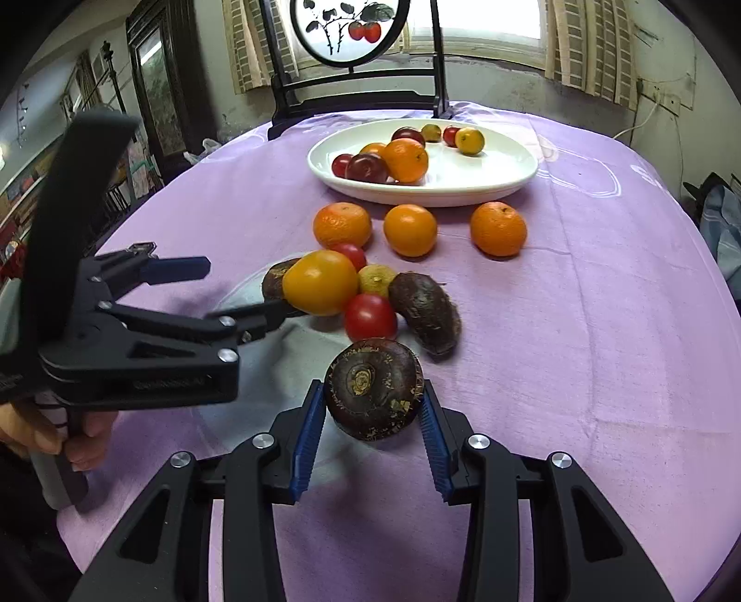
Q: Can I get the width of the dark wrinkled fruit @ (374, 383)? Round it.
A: 0.04 metres
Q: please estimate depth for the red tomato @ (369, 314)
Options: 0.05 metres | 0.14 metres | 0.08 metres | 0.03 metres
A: 0.14 metres
